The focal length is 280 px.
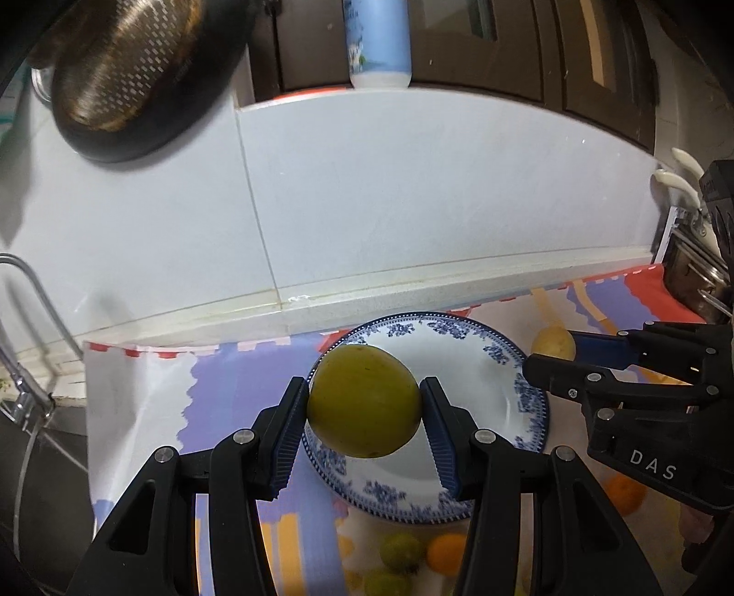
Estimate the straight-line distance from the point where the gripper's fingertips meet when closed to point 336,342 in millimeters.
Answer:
157

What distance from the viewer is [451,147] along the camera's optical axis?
0.224 m

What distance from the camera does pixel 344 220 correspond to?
255mm

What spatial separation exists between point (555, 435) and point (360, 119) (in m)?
0.320

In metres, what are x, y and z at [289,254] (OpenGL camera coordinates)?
(-0.073, 0.057, -0.267)

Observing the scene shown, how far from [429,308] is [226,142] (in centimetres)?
27.1

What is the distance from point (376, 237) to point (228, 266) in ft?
0.503

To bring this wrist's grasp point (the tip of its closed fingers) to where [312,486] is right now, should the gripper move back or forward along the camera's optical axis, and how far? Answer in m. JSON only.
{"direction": "forward", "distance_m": 0.052}

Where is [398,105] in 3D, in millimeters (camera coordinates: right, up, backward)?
(30, 177, -194)

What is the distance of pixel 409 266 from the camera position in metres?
0.299

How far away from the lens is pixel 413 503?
0.521ft

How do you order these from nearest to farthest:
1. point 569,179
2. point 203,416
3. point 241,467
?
1. point 241,467
2. point 203,416
3. point 569,179

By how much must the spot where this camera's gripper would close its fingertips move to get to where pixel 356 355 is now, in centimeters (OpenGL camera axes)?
(-0.2, 1.8, 2.8)

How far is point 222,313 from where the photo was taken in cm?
28.8

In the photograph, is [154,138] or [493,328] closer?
[154,138]

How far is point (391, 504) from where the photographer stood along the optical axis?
0.159 metres

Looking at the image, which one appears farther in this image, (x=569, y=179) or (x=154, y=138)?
(x=569, y=179)

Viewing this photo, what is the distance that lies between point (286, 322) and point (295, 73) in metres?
0.274

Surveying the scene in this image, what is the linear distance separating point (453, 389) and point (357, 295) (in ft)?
0.455

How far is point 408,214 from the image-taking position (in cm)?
26.2

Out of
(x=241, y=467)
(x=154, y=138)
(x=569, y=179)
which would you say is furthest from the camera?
(x=569, y=179)

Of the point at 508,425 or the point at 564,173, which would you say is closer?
the point at 508,425

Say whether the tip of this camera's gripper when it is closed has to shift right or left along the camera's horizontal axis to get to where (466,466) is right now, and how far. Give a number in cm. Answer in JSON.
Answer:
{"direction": "right", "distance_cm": 2.8}

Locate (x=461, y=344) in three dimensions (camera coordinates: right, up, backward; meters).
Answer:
(0.101, -0.034, -0.278)

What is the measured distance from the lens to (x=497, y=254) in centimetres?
30.8

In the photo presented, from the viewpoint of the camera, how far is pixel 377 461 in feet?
0.632

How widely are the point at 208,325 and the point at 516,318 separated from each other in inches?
14.01
